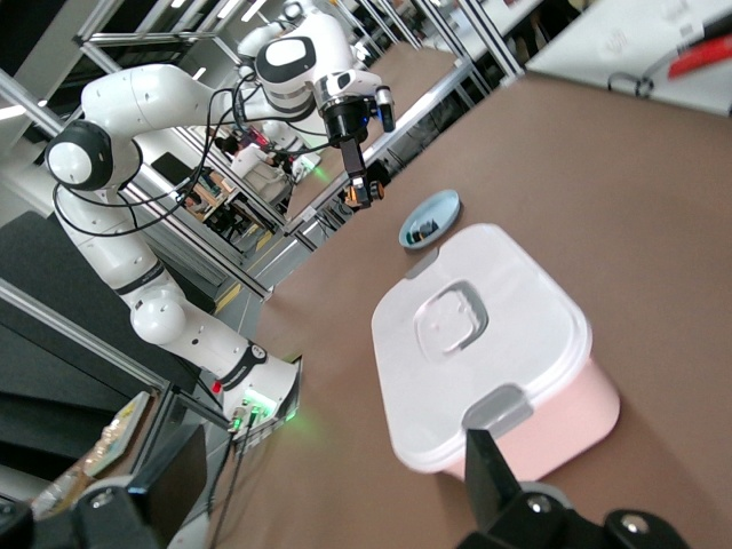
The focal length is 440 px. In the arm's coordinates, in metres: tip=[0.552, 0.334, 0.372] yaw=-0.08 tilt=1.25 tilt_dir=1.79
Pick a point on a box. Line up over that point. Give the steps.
Box: at (480, 344)
Spot straight below the gripper: below the picture
Gap right in the picture: about -0.015 m
Gap up in the picture: about 0.254 m
Picture right, in the arm's axes = (cos(yaw), sin(yaw)) = (cos(-0.08), sin(-0.08)) = (0.997, -0.080)
Picture up, in the arm's axes = (-sin(yaw), cos(yaw)) = (0.080, 0.997)
Move = gap right * picture right + gap up * picture up = -0.015 * (0.997, -0.080) + 0.254 * (0.080, 0.997) = (0.005, 0.254) m
Goal = tip + move = (0.552, 0.334) + (0.005, 0.254) = (0.557, 0.588) m
Distance to move = sqrt(0.005^2 + 0.254^2) = 0.254 m
Already lined up (within 0.02 m)? 0.254 >= 0.02, so no
